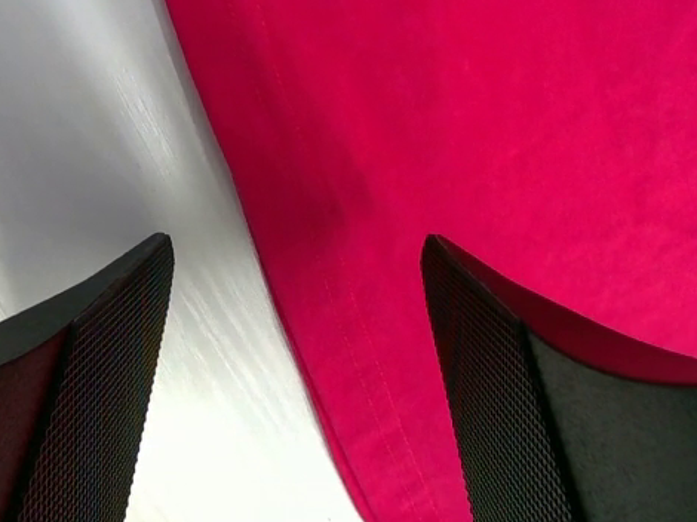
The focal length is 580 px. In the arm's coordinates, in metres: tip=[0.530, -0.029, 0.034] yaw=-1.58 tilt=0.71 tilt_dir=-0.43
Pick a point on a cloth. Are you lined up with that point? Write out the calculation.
Cloth: pixel (493, 34)
Going straight down, the gripper lands at: (277, 231)
Offset right in the picture ≈ 0.066 m
Offset up in the picture ≈ 0.054 m
Picture right, in the arm's axes = (cos(yaw), sin(yaw)) = (cos(-1.58), sin(-1.58)) = (-0.009, -1.000)
Picture up, in the arm's axes = (-sin(yaw), cos(yaw)) = (1.000, -0.009)
Move = offset right × picture right + offset up × picture up = 0.066 × (-0.009, -1.000) + 0.054 × (1.000, -0.009) = (0.053, -0.066) m
Goal = tip + move = (0.530, -0.029) + (0.053, -0.066) = (0.583, -0.095) m
Length of the move = √(0.053² + (-0.066)²) = 0.085 m
Lined up (within 0.02 m)? 0.085 ≥ 0.02, so no
